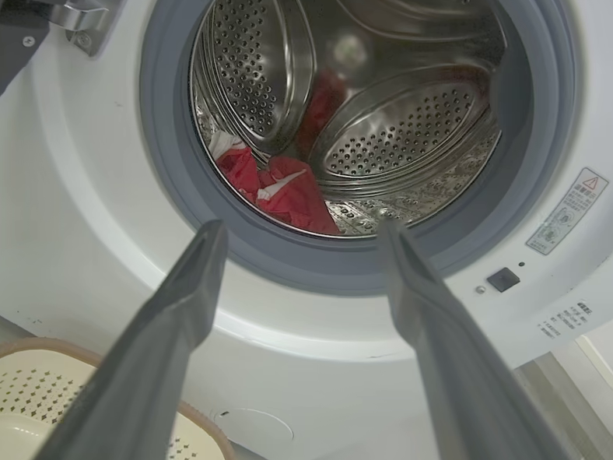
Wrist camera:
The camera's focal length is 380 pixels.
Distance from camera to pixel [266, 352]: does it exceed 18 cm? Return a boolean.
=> True
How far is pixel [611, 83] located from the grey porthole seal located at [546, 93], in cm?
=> About 4.4 cm.
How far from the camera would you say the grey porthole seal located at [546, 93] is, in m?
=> About 0.267 m.
